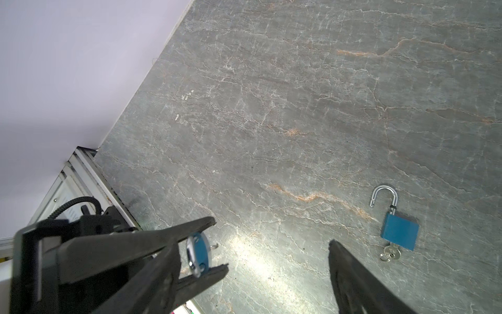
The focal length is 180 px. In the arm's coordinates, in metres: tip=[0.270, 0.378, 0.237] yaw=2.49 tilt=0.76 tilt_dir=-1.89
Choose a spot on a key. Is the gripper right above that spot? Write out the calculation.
Key: at (390, 252)
Spot straight below the gripper: (290, 213)
Error right in the image: about 0.138 m
Error up in the image: about -0.047 m
Image right, in the arm's axes = (cos(yaw), sin(yaw)) = (cos(2.49), sin(2.49)) = (-0.795, 0.606)
Image up, in the arm's axes = (-sin(yaw), cos(yaw)) = (-0.606, -0.795)
Move = error right * image right + error up * image up = 0.138 * (-0.795, 0.606) + (-0.047) * (-0.606, -0.795) = (-0.081, 0.121) m
New position = tip + move = (0.270, 0.378) + (-0.081, 0.121) = (0.189, 0.499) m
Distance to move = sqrt((-0.081)^2 + 0.121^2) = 0.146 m
Lined up (within 0.02 m)? 0.146 >= 0.02, so no
